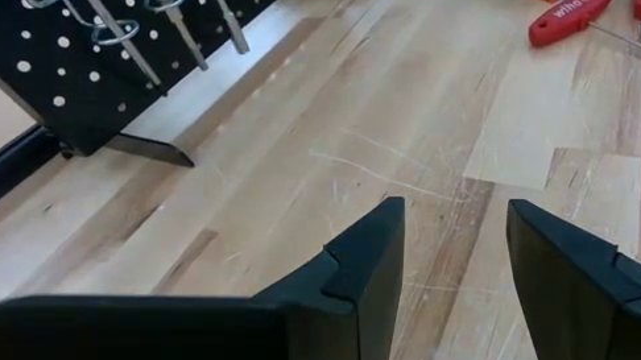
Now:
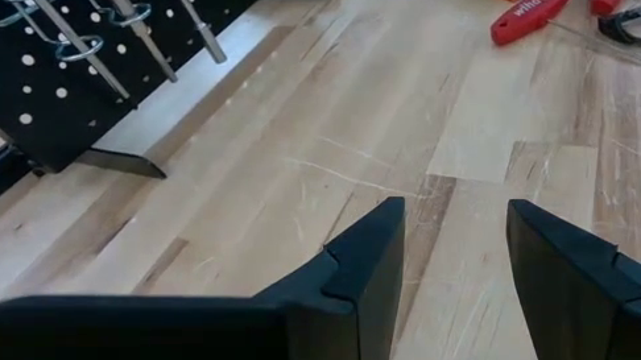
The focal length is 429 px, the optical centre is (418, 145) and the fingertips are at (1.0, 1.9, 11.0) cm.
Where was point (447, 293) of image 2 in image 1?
[486, 302]
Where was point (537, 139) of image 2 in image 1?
[579, 146]
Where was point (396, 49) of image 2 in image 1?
[429, 46]
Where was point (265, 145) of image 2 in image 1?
[295, 139]
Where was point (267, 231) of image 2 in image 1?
[297, 227]
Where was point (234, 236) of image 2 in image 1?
[263, 230]
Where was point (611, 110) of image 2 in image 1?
out of view
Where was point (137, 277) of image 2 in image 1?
[165, 267]
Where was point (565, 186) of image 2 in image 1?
[609, 197]
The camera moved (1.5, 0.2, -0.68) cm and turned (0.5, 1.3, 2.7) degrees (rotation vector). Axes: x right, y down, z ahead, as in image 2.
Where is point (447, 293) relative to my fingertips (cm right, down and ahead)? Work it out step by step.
Same point in image 1: (486, 302)
Lens distortion: small
With the camera's turn undone = (486, 302) rotated by (-0.5, -1.3, -2.7) degrees = (484, 303)
Disparity in x = 484 - 447 = 37 px
Pixels from centre = 484 - 418 = 66 px
Depth = (focal length · move right - pixels from centre · move ahead) / disparity = (429 · 1.5 - 66 · (-0.68)) / 37 = (643.5 - (-44.88)) / 37 = 688.38 / 37 = 18.6 cm
Right of the camera = (x - centre x) · depth / focal length = (447 - 418) · 18.6 / 429 = 1.3 cm
Down from the camera = (y - centre y) · depth / focal length = (293 - 145) · 18.6 / 429 = 6.4 cm
From the fingertips = (right, down, depth) - fingertips = (1.3, 6.4, 18.6) - (1.0, 1.9, 11.0) = (0.3, 4.5, 7.6) cm
Would closing now pinch that exact spot? no
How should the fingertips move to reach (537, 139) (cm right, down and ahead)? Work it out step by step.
Same point in image 1: (579, 146)
Lens distortion: small
With the camera's turn undone = (579, 146) rotated by (-0.5, -1.3, -2.7) degrees = (568, 142)
Disparity in x = 568 - 537 = 31 px
Pixels from centre = 568 - 418 = 150 px
Depth = (focal length · move right - pixels from centre · move ahead) / disparity = (429 · 1.5 - 150 · (-0.68)) / 31 = (643.5 - (-102)) / 31 = 745.5 / 31 = 24.0 cm
Right of the camera = (x - centre x) · depth / focal length = (537 - 418) · 24.0 / 429 = 6.7 cm
Down from the camera = (y - centre y) · depth / focal length = (139 - 145) · 24.0 / 429 = -0.3 cm
From the fingertips = (right, down, depth) - fingertips = (6.7, -0.3, 24.0) - (1.0, 1.9, 11.0) = (5.7, -2.2, 13.0) cm
Would closing now pinch that exact spot? no
